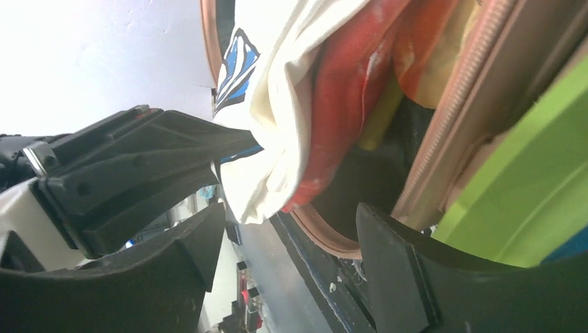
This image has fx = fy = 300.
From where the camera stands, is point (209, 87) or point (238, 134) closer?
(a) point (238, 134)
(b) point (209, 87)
a

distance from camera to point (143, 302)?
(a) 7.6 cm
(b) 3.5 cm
a

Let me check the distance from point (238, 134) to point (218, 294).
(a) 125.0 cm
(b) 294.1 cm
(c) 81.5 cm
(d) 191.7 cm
a

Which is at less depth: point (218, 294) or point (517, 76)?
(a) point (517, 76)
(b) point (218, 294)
a

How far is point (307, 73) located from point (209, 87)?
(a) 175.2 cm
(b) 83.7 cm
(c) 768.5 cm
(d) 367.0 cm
b

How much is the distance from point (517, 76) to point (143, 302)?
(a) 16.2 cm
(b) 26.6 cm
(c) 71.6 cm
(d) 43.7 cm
a

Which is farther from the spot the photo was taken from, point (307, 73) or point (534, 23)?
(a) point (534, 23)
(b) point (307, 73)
b

